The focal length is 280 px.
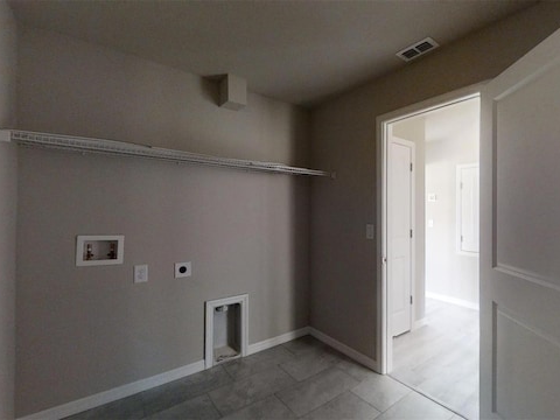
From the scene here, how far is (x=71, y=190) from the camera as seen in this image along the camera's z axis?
6.20 feet

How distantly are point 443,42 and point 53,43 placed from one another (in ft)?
7.98

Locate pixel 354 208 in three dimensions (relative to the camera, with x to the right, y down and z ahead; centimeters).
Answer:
(68, -2, 242)

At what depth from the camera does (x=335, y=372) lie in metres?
2.20

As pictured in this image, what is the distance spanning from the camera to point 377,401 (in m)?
1.83

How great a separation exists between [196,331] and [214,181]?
123 centimetres

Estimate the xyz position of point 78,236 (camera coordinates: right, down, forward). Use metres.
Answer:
(-1.25, 0.17, 1.91)

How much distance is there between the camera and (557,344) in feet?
3.10

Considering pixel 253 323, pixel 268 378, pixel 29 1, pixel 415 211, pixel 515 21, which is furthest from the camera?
pixel 415 211

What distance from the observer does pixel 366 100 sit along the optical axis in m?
2.30

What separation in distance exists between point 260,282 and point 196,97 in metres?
1.70

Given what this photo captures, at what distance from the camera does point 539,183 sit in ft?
3.42

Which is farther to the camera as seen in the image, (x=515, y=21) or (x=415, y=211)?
(x=415, y=211)

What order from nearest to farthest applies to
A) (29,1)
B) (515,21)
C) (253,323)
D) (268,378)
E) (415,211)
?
(515,21), (29,1), (268,378), (253,323), (415,211)

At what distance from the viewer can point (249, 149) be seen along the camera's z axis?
102 inches

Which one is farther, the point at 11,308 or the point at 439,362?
the point at 439,362

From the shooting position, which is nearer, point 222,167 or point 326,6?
point 326,6

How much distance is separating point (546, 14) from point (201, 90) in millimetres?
2251

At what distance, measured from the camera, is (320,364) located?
2.33 meters

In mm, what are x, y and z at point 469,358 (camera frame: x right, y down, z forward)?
(1713, 1337, 2285)

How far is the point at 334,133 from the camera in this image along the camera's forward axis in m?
2.65

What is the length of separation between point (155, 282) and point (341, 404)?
1.57 meters

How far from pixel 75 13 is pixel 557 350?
283 centimetres
